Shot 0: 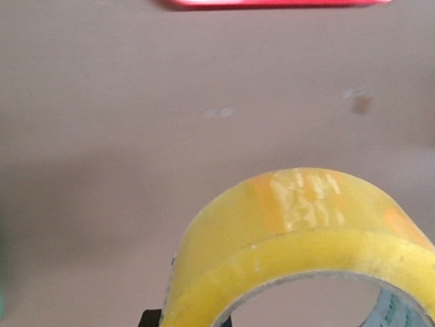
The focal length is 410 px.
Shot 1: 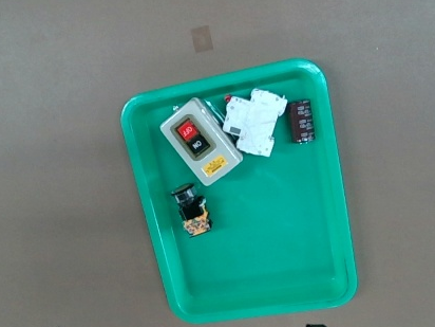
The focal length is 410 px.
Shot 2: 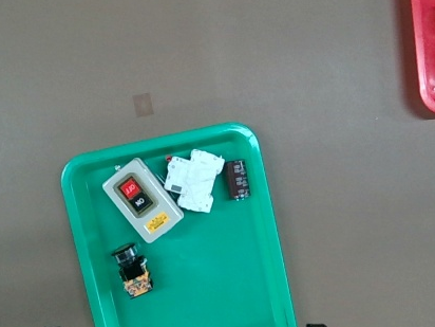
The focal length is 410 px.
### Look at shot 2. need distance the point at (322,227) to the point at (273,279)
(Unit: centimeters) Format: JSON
{"answer_cm": 10.0}

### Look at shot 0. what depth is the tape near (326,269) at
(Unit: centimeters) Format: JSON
{"answer_cm": 12.0}

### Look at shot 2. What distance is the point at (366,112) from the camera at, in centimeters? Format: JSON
{"answer_cm": 57.6}

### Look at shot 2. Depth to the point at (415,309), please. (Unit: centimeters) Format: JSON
{"answer_cm": 58.7}

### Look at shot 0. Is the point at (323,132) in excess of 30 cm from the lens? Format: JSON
{"answer": true}

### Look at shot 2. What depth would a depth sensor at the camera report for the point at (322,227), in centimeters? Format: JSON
{"answer_cm": 57.6}

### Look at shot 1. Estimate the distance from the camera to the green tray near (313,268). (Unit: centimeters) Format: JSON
{"answer_cm": 56.5}

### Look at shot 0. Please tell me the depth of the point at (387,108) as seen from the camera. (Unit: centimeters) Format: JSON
{"answer_cm": 60.7}

